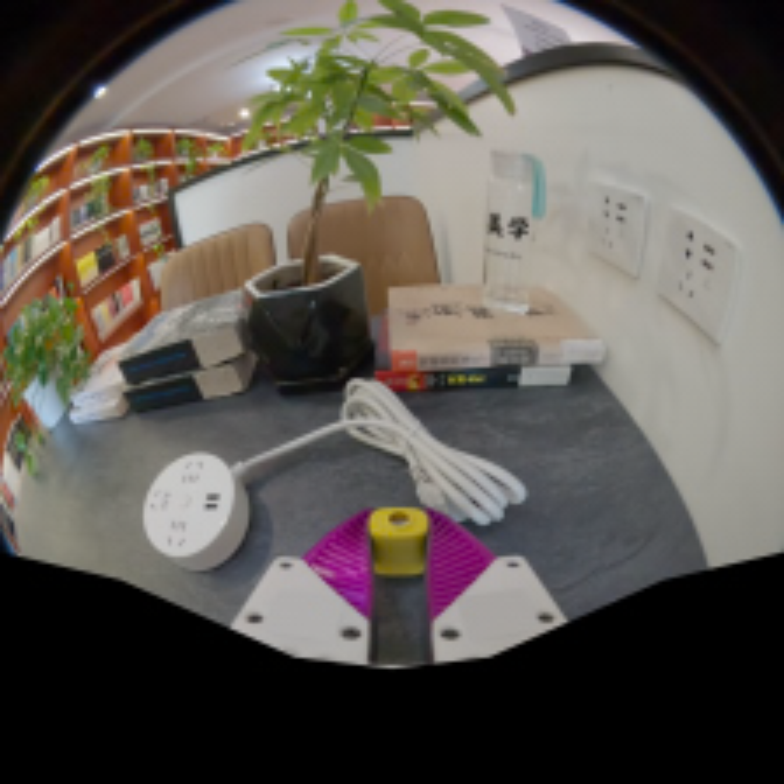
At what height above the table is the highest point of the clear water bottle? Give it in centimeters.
About 22.7 cm
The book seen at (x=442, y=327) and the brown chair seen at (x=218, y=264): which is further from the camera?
The brown chair
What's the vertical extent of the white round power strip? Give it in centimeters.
About 3.0 cm
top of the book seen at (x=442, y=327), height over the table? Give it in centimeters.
About 5.3 cm
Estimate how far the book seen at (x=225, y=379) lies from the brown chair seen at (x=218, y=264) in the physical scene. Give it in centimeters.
About 60.1 cm
